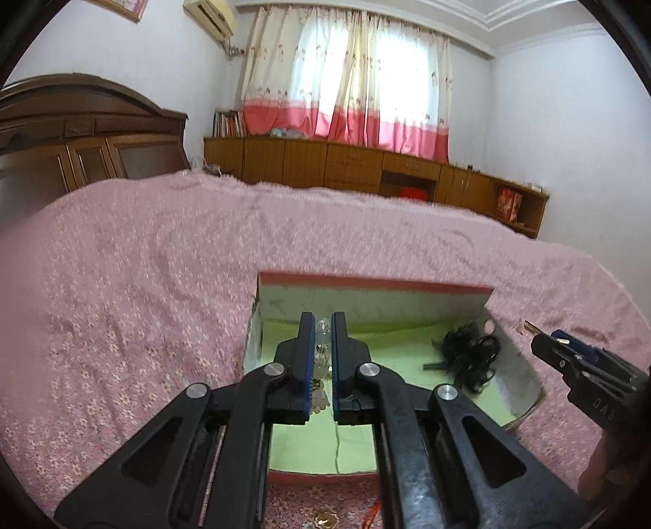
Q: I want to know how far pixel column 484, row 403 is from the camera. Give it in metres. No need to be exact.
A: 0.19 m from the camera.
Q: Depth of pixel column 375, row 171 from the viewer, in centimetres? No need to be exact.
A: About 215 cm.
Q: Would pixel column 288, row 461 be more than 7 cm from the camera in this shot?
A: Yes
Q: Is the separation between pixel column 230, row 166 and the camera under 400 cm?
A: Yes
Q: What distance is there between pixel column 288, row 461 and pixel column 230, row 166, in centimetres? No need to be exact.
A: approx 231 cm
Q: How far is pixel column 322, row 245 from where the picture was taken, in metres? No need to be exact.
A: About 0.48 m.
